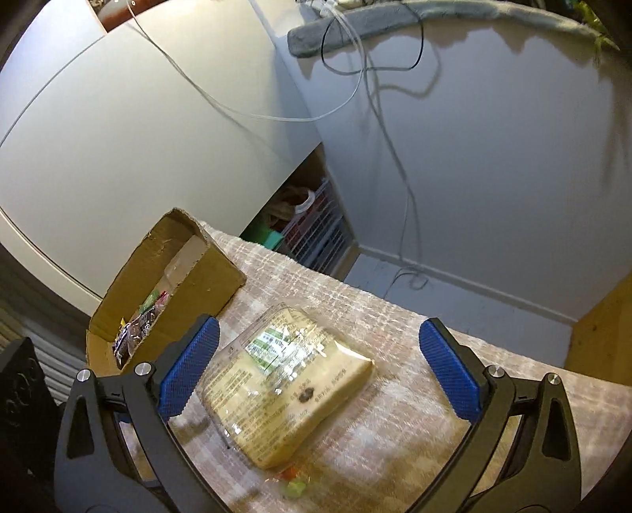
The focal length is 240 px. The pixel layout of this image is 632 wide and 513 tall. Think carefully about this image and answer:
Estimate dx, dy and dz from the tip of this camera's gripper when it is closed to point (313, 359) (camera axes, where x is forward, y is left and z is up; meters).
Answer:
(0.005, 0.004, -0.029)

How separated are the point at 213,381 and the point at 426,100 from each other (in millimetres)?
521

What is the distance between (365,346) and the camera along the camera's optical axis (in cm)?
16.9

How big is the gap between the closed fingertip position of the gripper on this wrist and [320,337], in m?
0.023

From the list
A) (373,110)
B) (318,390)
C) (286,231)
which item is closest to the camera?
(318,390)

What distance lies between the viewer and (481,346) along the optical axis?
0.133 meters

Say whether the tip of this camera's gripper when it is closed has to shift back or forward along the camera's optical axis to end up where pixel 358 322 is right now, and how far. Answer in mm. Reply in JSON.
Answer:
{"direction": "forward", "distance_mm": 54}

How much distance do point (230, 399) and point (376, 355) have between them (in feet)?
0.353

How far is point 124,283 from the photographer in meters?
0.283

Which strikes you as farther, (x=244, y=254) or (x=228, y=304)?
(x=244, y=254)

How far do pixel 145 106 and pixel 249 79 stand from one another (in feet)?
0.749

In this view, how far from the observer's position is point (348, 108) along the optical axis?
49.2 cm

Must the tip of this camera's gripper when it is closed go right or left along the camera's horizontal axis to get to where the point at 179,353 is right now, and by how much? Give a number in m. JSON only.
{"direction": "left", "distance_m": 0.052}

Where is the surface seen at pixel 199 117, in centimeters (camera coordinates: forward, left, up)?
(36.6, 21.8, 24.5)

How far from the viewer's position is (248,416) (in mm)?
123

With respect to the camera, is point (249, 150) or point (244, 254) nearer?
point (244, 254)

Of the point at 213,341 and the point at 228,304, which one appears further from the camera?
the point at 228,304

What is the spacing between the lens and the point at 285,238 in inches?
26.94

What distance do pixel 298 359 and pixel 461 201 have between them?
0.547 m

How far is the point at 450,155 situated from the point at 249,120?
43.1 cm

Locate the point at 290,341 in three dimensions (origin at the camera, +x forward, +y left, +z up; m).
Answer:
(0.142, 0.017, -0.057)

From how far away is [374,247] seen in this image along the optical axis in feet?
3.157

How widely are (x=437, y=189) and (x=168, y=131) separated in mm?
588

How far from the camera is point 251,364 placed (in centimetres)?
14.1

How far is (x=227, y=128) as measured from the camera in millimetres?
419

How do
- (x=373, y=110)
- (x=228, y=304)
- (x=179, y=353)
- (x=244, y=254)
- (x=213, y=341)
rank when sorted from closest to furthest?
1. (x=179, y=353)
2. (x=213, y=341)
3. (x=228, y=304)
4. (x=244, y=254)
5. (x=373, y=110)

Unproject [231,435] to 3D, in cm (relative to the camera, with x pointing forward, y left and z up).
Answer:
(11.7, 5.6, -12.2)
